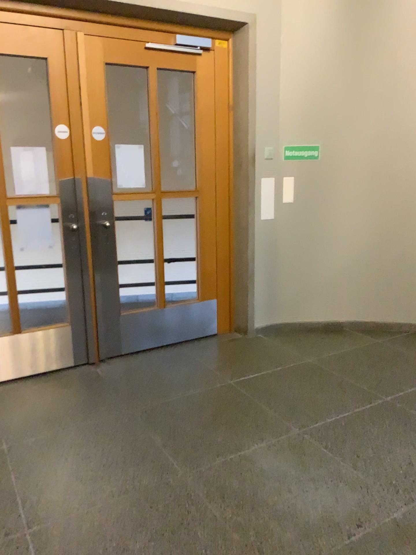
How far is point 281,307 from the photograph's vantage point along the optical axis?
4000 mm

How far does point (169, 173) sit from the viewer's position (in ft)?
11.7

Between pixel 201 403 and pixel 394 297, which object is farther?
pixel 394 297

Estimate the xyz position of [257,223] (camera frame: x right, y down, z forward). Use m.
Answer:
(0.41, -0.39, 3.76)

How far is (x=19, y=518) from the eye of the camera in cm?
187

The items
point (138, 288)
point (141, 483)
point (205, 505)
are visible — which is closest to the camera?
point (205, 505)

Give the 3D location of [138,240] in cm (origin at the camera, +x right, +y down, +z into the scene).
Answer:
(-51, -23, 348)

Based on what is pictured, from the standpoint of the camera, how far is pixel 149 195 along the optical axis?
3414 mm

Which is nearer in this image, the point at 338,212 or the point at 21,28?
the point at 21,28

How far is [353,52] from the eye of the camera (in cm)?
358

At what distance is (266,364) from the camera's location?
333 cm

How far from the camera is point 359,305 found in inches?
158

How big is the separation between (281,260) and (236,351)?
0.88 m

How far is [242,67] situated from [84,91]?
117 centimetres

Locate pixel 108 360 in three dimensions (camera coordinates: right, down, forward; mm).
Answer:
(-736, 659, 3453)

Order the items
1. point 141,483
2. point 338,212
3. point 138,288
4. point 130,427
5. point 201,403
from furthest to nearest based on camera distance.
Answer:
1. point 338,212
2. point 138,288
3. point 201,403
4. point 130,427
5. point 141,483

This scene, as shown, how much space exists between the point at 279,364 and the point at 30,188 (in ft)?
6.81

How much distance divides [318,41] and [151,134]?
1.50m

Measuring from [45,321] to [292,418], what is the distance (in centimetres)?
200

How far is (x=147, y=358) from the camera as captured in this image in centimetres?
348

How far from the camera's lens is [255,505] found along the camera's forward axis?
1.93 m

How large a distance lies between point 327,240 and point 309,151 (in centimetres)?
75
